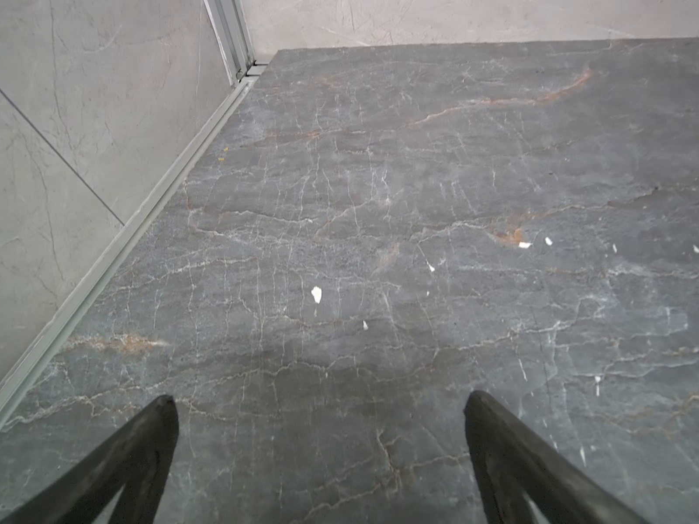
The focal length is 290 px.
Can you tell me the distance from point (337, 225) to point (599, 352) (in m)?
0.152

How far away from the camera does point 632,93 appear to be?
268mm

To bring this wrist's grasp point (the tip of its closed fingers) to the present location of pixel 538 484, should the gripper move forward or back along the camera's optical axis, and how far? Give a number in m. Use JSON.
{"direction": "back", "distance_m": 0.025}

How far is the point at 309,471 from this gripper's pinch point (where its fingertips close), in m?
0.053

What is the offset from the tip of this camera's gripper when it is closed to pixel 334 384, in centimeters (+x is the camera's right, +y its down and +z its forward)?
(0.2, 1.1, 5.4)

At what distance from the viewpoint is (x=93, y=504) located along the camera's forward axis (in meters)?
0.059

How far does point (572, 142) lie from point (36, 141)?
41.5 centimetres

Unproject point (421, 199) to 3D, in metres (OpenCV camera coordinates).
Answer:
(0.050, -0.042, 0.215)

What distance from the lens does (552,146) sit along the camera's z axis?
238mm

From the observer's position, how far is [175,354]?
16.0 centimetres

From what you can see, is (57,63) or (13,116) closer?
(13,116)

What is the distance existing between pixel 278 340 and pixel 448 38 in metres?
0.387

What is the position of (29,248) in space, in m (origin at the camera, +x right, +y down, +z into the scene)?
(-0.252, -0.009, 0.206)

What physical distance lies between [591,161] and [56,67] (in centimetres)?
41.5

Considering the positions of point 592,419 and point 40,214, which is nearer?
point 592,419

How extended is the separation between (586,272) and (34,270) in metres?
0.386

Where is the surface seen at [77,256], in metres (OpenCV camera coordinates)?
(-0.247, -0.005, 0.242)

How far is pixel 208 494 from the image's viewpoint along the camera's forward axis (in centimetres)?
12.7

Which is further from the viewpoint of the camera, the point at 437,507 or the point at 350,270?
the point at 350,270

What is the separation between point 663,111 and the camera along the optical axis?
0.252 metres

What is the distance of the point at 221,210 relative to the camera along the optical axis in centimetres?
22.1

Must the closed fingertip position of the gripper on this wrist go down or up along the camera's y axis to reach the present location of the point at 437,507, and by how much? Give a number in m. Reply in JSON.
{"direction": "down", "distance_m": 0.044}

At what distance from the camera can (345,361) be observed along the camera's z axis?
0.510ft

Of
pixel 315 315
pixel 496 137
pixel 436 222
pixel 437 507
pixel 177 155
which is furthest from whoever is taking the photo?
pixel 177 155

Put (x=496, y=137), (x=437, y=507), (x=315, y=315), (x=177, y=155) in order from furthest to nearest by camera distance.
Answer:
1. (x=177, y=155)
2. (x=496, y=137)
3. (x=315, y=315)
4. (x=437, y=507)

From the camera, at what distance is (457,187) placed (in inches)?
8.66

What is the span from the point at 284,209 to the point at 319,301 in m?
0.079
